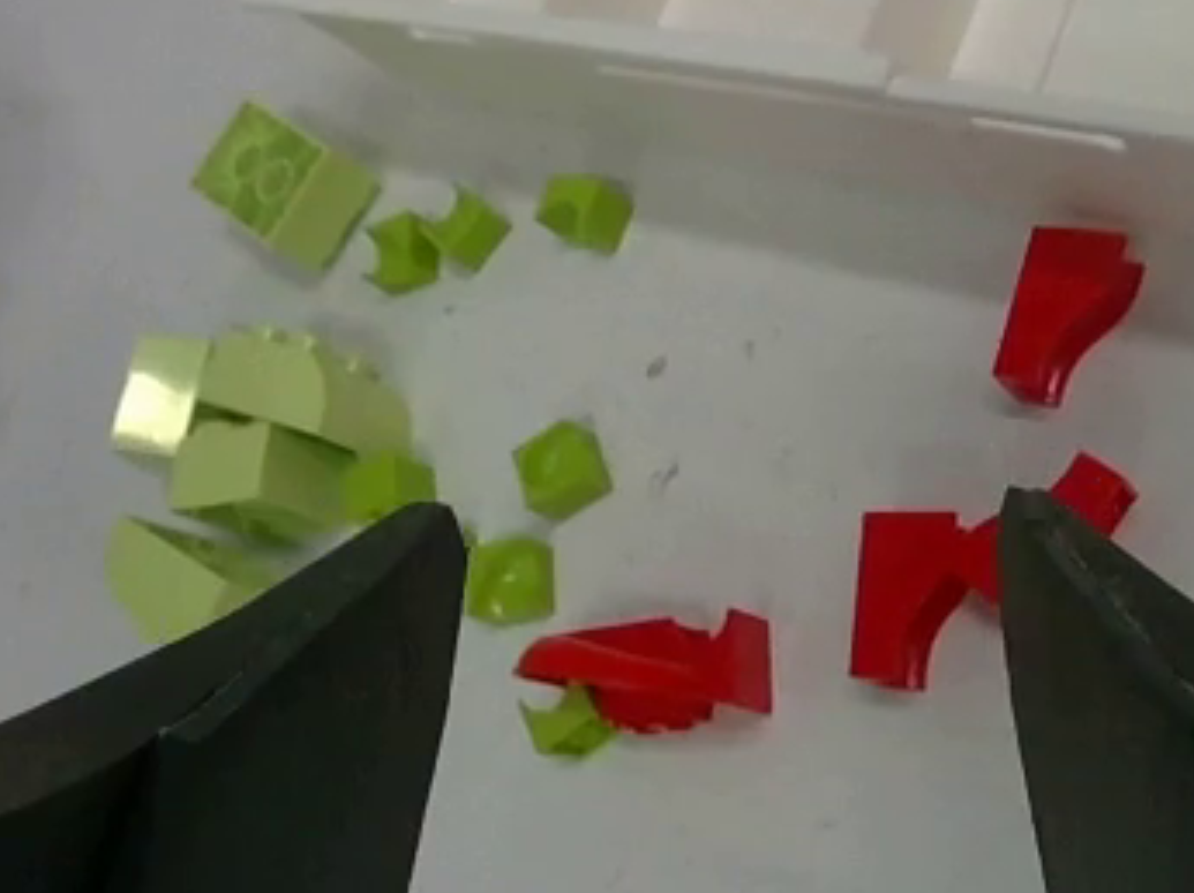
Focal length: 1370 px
Say how far the green lego at [278, 181] is from the red lego at [1081, 278]. Report lengths in inches. Round it. Answer in JSON.

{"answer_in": 9}

